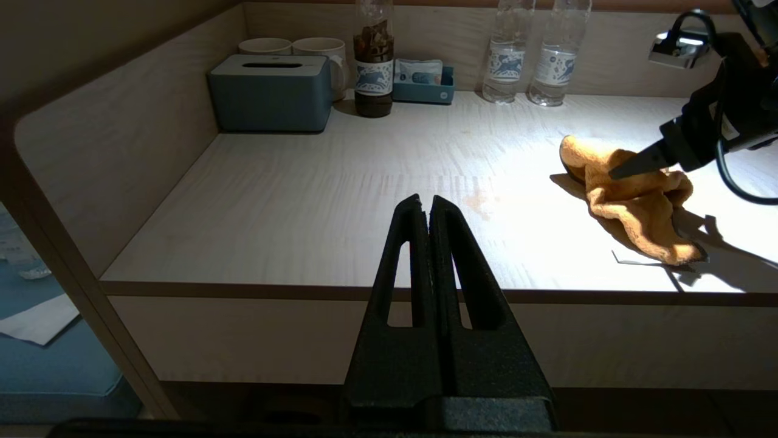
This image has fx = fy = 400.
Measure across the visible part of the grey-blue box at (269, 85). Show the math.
True span: about 12.1 cm
Endpoints: (269, 55), (269, 131)
Span in pixels = 131 - 55 = 76 px
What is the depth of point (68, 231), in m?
0.329
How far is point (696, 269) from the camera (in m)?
0.392
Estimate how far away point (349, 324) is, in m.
0.395
